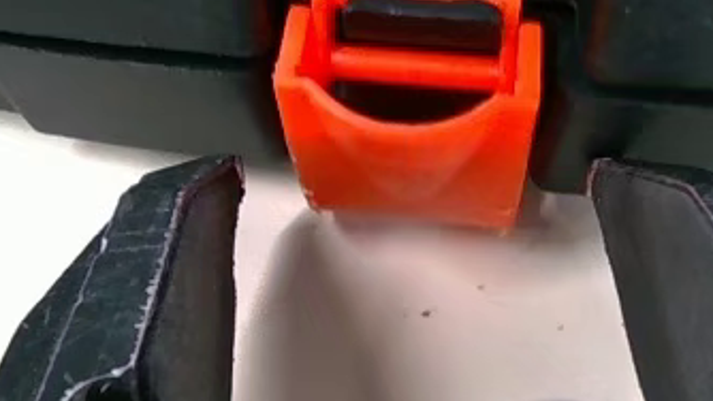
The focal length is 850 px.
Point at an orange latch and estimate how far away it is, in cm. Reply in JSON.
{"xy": [457, 167], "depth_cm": 9.6}
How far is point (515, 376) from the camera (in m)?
0.114
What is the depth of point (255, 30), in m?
0.092
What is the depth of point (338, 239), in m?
0.124
